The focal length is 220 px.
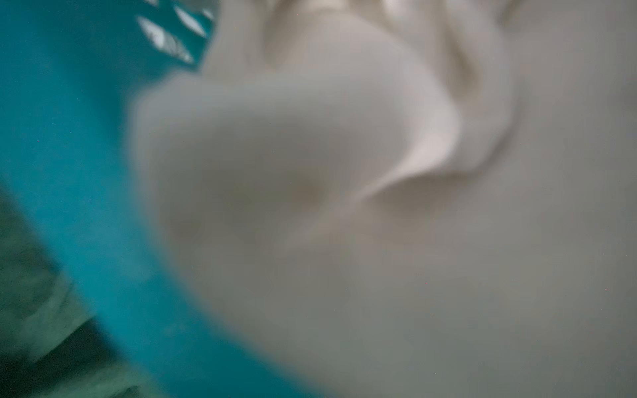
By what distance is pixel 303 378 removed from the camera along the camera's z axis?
0.062 meters

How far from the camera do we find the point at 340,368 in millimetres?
104
